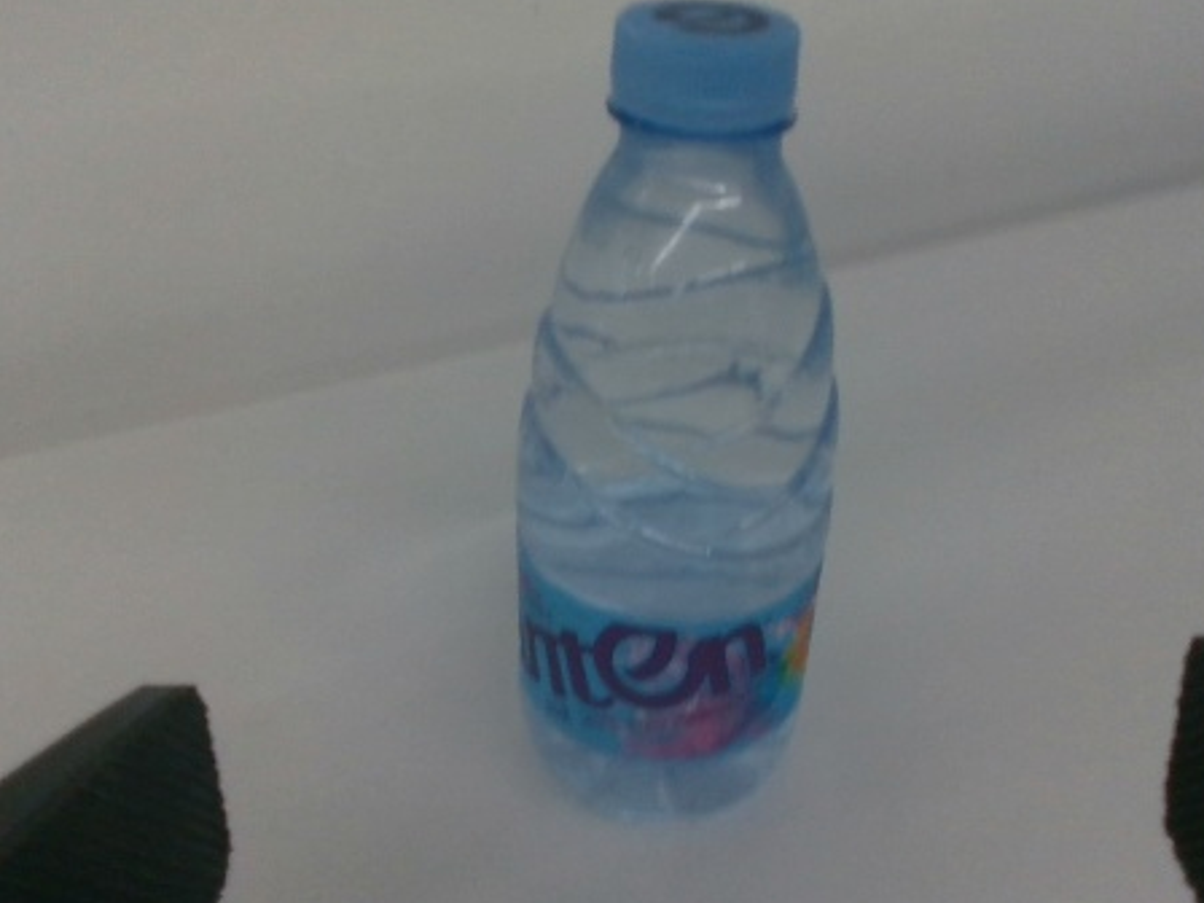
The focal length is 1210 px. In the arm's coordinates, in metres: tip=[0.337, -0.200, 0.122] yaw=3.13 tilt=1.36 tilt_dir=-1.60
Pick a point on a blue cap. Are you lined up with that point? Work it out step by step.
Blue cap: pixel (705, 49)
Spot straight below the gripper: below the image
Offset right in the image ≈ 0.004 m
Offset up in the image ≈ 0.114 m
Image right, in the arm's axes = (cos(yaw), sin(yaw)) = (cos(3.13), sin(3.13)) = (-1.000, 0.012)
Image up, in the arm's axes = (-sin(yaw), cos(yaw)) = (-0.012, -1.000)
Move = offset right * image right + offset up * image up = 0.004 * (-1.000, 0.012) + 0.114 * (-0.012, -1.000) = (-0.005, -0.114) m
Goal = tip + move = (0.337, -0.200) + (-0.005, -0.114) = (0.332, -0.314) m
Distance to move = sqrt((-0.005)^2 + (-0.114)^2) = 0.114 m
Lined up (within 0.02 m)? 0.114 >= 0.02, so no
